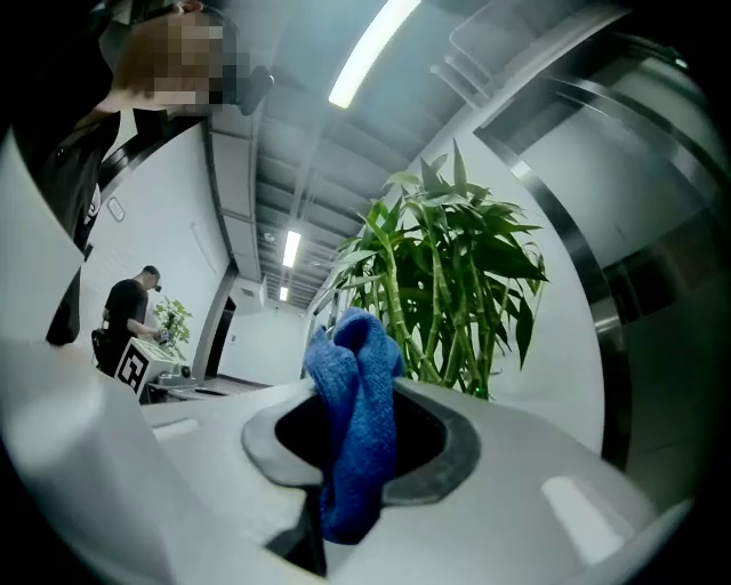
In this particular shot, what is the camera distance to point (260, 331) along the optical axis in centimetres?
488.8

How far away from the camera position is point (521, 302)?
365 mm

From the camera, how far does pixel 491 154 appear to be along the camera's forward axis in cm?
73.7

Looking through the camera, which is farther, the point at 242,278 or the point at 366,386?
the point at 242,278

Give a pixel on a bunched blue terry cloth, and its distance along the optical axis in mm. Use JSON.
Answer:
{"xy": [356, 382], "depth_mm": 79}

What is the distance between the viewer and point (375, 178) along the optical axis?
2.028m

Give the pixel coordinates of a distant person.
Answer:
(122, 314)

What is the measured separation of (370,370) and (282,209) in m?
3.213

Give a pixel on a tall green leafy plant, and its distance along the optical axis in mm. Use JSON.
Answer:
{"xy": [458, 281], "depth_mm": 318}

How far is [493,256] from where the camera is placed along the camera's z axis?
33.5cm

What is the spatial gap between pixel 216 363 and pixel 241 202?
513.6 centimetres

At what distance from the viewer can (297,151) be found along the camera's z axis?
5.597 ft

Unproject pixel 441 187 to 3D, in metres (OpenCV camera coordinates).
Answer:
(0.199, -0.276, 0.400)

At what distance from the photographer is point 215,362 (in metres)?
4.156

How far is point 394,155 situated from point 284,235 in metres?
2.463

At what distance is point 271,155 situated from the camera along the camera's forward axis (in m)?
1.739

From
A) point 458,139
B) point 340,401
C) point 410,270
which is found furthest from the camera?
point 458,139

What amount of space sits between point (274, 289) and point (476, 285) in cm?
572.5

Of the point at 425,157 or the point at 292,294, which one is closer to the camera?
the point at 425,157

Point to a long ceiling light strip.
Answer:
(371, 51)

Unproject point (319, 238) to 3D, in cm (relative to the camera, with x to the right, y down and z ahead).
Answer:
(-91.2, -101.2, 315.7)
